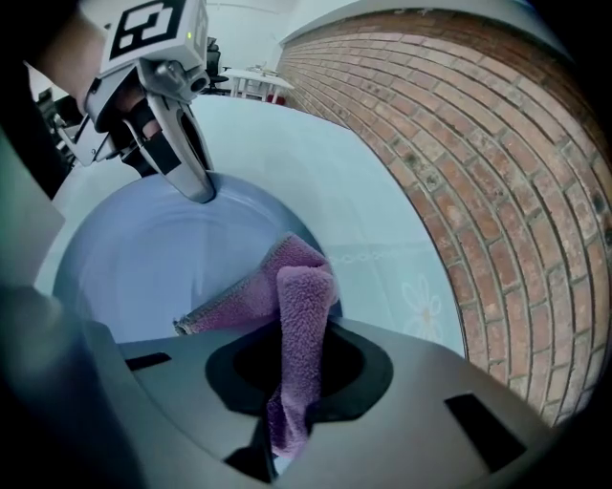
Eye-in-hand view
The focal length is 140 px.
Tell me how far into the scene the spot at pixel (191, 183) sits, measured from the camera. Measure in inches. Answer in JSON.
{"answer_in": 3.8}
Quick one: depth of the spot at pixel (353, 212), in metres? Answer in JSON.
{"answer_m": 0.227}
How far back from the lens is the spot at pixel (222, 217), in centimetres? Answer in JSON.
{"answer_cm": 12.8}
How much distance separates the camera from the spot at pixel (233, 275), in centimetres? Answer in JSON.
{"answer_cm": 11.5}
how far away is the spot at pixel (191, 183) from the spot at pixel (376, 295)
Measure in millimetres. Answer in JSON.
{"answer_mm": 230}
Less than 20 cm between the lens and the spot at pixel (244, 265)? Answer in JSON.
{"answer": true}
